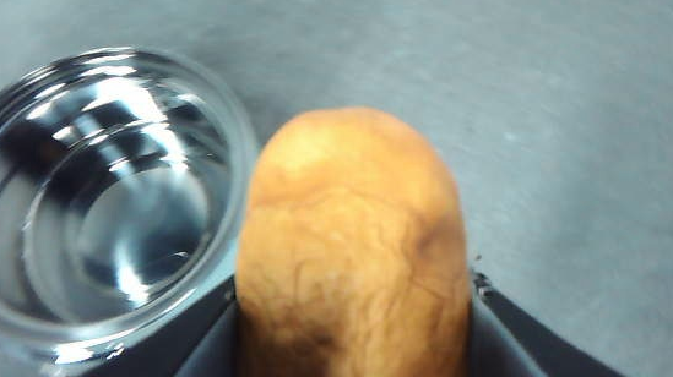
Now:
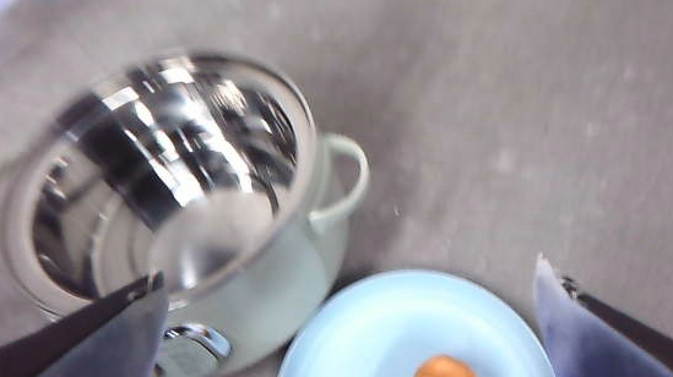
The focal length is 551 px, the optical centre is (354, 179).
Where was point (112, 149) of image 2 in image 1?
[32, 145]
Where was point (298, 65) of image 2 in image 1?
[233, 32]
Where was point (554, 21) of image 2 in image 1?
[493, 11]
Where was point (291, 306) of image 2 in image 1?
hidden
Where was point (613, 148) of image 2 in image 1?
[529, 158]
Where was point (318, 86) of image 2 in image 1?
[253, 60]
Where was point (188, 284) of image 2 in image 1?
[121, 274]
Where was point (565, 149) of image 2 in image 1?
[487, 156]
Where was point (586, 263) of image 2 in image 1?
[492, 271]
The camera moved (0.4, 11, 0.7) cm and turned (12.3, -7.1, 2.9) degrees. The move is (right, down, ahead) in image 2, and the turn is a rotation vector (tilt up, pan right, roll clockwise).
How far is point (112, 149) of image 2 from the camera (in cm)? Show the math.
Match in image 1: (32, 145)
Lens distortion: small
Without the rotation = (32, 145) rotated by (-12.3, 7.1, -2.9) degrees = (116, 277)
Shift in y = 277 − 149 = 128 px
Pixels from centre = 277 − 179 = 98 px
Depth = (focal length × move down − pixels from centre × move ahead) / shift = (551 × 11 − 98 × 0.7) / 128 = (6061 − 68.6) / 128 = 5992.4 / 128 = 46.8 cm
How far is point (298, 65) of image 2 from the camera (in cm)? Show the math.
Match in image 1: (233, 32)
Lens distortion: small
Without the rotation = (233, 32) rotated by (-12.3, 7.1, -2.9) degrees = (302, 160)
Shift in y = 160 − 65 = 95 px
Pixels from centre = 160 − 179 = -19 px
Depth = (focal length × move down − pixels from centre × move ahead) / shift = (551 × 11 − (-19) × 0.7) / 95 = (6061 − (-13.3)) / 95 = 6074.3 / 95 = 63.9 cm
